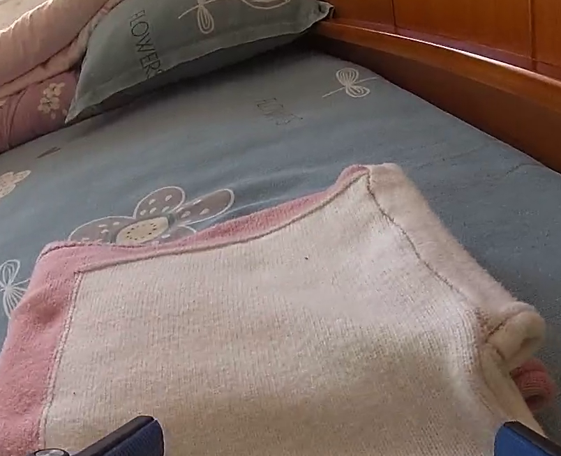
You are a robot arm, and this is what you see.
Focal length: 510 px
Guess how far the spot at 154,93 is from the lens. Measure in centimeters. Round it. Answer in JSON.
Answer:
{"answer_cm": 87}
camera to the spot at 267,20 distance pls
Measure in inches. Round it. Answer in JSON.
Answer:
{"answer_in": 31}
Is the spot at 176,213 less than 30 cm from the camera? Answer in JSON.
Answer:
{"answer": false}
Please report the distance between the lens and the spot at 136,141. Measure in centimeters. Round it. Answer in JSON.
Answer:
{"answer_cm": 65}
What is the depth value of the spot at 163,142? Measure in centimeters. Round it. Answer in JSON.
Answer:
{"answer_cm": 62}
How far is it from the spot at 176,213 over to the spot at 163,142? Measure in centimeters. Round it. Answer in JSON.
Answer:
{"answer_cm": 21}
